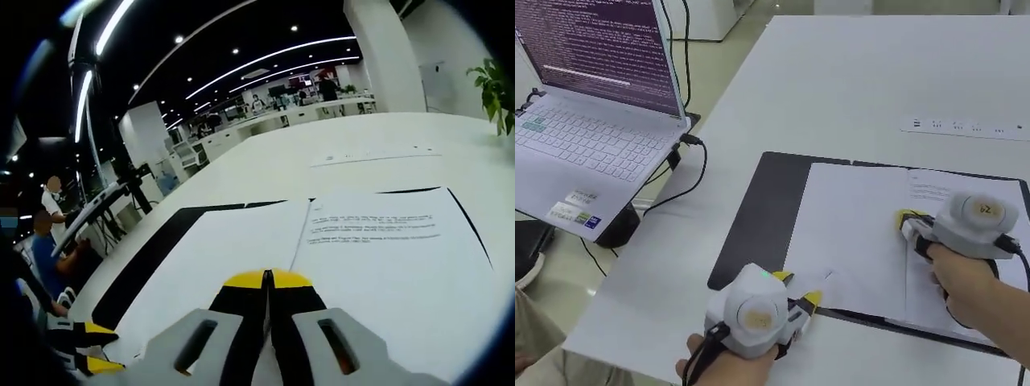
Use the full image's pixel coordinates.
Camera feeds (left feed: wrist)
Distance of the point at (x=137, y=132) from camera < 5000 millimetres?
yep

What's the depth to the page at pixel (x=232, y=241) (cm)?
18.8 centimetres

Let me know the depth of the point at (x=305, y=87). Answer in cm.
399.1 centimetres

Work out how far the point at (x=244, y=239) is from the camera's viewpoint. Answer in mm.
185 millimetres

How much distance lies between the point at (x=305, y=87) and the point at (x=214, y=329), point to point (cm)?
519.5 centimetres

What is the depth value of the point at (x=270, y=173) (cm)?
35.0 centimetres

